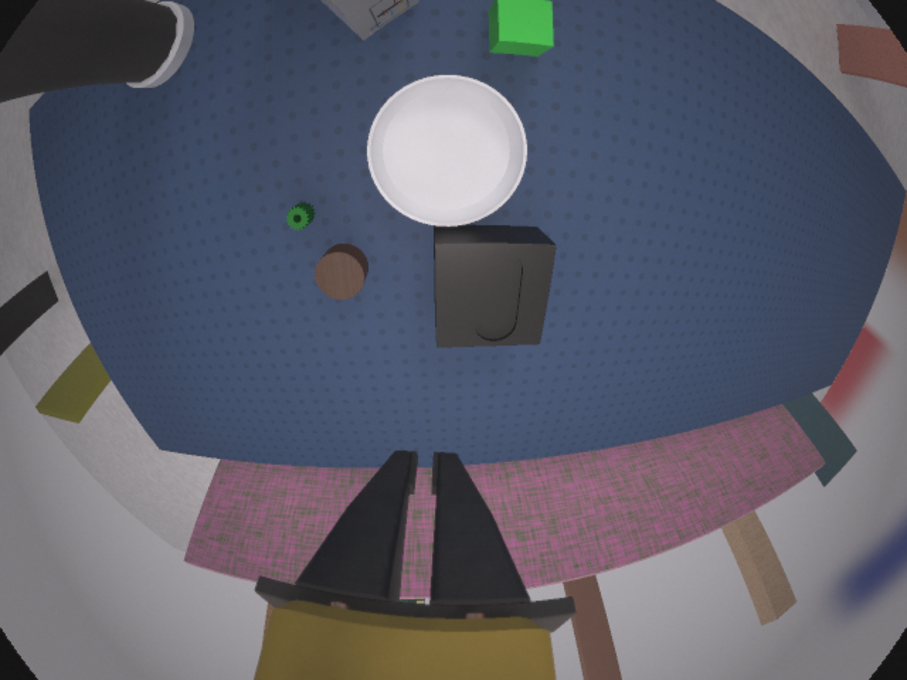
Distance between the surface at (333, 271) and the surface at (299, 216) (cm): 6.1
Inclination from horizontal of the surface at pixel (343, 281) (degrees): 0
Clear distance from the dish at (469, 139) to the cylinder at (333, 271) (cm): 5.4
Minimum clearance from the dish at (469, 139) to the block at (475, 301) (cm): 0.5
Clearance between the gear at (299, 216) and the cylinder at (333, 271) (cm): 3.0
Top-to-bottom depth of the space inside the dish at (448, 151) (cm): 1.7
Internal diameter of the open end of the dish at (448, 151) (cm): 11.8
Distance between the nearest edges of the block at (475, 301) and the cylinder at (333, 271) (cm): 6.1
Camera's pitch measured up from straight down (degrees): 35
